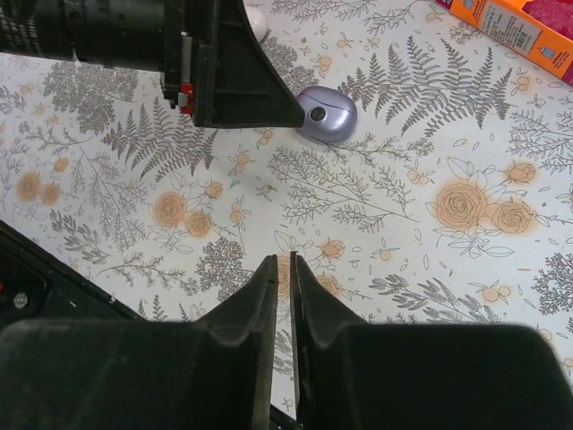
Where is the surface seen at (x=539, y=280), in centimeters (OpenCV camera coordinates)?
(20.3, 5.0, 27.9)

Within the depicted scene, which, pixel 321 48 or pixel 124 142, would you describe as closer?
pixel 321 48

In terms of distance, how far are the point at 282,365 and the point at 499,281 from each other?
20.1cm

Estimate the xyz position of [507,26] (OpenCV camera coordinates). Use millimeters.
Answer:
(188, -164, 297)

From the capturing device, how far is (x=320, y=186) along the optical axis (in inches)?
13.46

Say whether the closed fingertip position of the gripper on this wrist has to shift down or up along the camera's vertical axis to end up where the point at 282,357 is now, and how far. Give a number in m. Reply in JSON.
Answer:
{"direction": "down", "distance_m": 0.109}

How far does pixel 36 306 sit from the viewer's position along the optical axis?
1.337 ft

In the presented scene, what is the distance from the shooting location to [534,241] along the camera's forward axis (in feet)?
0.93

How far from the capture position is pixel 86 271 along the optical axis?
401 mm

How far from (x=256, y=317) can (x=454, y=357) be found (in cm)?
5.7

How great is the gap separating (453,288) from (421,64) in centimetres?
21.1

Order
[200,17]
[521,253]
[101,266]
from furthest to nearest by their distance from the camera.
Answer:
[101,266] → [521,253] → [200,17]

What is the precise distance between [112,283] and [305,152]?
25.6cm

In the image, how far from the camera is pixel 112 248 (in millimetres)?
397

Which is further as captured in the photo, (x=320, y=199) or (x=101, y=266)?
(x=101, y=266)

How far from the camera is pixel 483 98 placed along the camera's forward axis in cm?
31.4

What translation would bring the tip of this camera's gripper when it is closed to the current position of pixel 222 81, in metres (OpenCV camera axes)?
(-0.040, -0.108, 0.079)

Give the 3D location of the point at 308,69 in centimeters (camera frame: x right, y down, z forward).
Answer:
(2.3, -15.6, 36.7)

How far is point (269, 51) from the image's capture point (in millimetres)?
383

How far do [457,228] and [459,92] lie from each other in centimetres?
12.6

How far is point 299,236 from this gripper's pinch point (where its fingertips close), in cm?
19.1

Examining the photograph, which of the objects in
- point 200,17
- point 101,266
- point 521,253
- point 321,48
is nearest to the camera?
point 200,17

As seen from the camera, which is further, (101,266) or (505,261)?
(101,266)

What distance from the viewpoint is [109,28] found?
0.699 ft

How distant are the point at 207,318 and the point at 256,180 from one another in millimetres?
284

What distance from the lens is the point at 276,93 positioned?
24.7 cm

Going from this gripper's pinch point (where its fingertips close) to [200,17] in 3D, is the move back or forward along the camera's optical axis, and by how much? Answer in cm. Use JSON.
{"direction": "forward", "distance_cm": 5.4}
